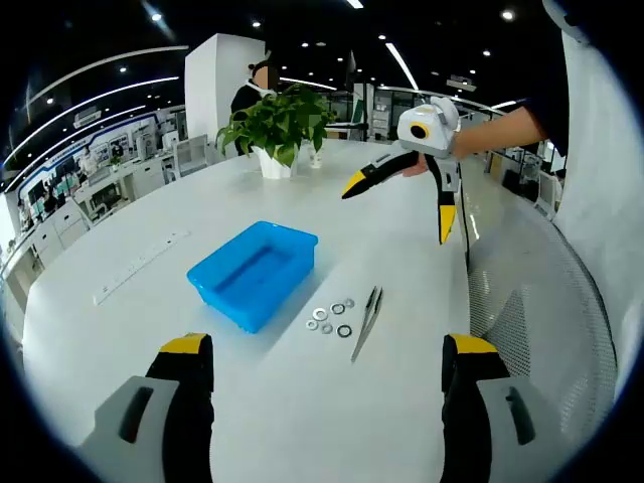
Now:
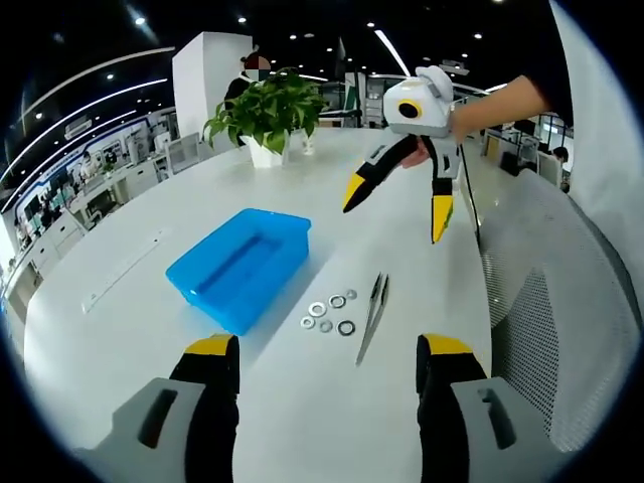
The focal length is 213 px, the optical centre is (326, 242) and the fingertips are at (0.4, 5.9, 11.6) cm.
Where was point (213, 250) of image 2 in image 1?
[230, 257]
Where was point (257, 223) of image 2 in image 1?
[268, 235]
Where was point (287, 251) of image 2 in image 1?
[295, 262]
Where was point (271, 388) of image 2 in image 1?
[278, 379]
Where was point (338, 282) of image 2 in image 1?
[339, 291]
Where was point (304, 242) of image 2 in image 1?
[310, 255]
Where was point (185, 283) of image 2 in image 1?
[205, 284]
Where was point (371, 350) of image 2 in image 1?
[364, 351]
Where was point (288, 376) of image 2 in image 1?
[293, 369]
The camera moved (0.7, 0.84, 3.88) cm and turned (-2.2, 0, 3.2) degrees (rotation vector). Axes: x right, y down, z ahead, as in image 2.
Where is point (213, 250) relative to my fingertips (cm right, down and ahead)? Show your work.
In image 1: (230, 257)
Lens distortion: too large to triangulate
Depth ≈ 26.8 cm
Right of the camera ≈ -15.7 cm
Down from the camera ≈ 1.1 cm
From the fingertips = (right, down, depth) - fingertips = (-15.7, 1.1, 26.8) - (0.4, 5.9, 11.6) = (-16.1, -4.8, 15.2) cm
If I closed now, would that point be between the fingertips? no
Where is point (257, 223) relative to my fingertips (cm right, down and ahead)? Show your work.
In image 1: (268, 235)
Lens distortion: too large to triangulate
Depth ≈ 31.9 cm
Right of the camera ≈ -10.8 cm
Down from the camera ≈ -2.9 cm
From the fingertips = (right, down, depth) - fingertips = (-10.8, -2.9, 31.9) - (0.4, 5.9, 11.6) = (-11.2, -8.8, 20.3) cm
If I closed now, would that point be between the fingertips? no
